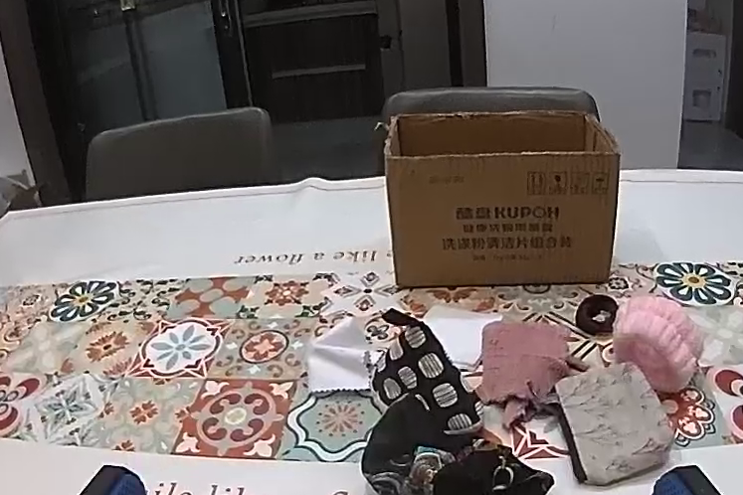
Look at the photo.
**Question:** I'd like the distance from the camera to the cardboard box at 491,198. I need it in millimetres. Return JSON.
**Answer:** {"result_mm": 588}

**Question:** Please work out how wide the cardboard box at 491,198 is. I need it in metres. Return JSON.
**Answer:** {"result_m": 0.228}

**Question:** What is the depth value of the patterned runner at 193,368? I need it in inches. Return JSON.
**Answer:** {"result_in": 22.3}

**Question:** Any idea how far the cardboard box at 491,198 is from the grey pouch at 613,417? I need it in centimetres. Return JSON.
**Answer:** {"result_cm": 25.1}

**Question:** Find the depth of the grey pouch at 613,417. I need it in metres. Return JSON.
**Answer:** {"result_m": 0.439}

